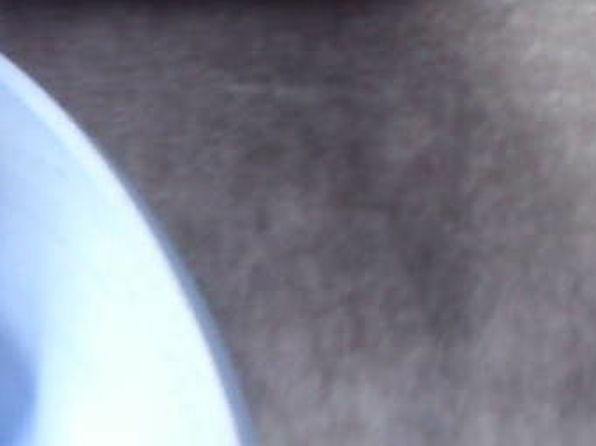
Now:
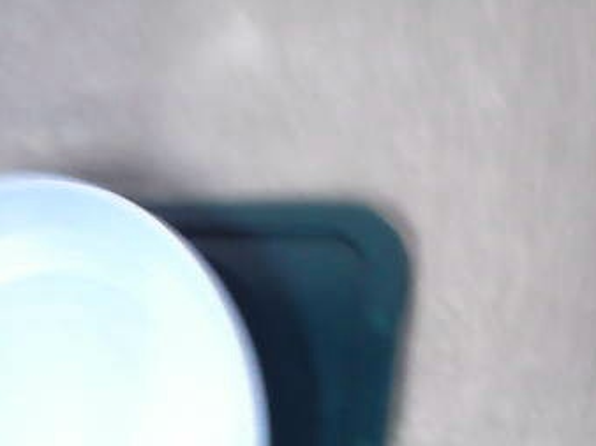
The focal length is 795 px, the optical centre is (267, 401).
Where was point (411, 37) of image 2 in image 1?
out of view
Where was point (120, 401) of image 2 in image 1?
out of view
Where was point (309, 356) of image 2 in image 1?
out of view
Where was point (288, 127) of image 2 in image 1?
out of view
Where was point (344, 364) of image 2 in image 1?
out of view
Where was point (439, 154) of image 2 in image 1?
out of view
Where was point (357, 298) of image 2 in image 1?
out of view
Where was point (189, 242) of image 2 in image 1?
out of view
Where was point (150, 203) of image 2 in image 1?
out of view
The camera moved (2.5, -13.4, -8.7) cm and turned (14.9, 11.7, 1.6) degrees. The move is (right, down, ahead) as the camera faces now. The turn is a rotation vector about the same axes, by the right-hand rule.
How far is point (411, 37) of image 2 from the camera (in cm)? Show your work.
In image 1: out of view, so can't triangulate
Depth by eye: about 25.9 cm
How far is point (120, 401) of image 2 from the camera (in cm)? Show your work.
In image 1: out of view, so can't triangulate
Depth by eye: about 27.5 cm
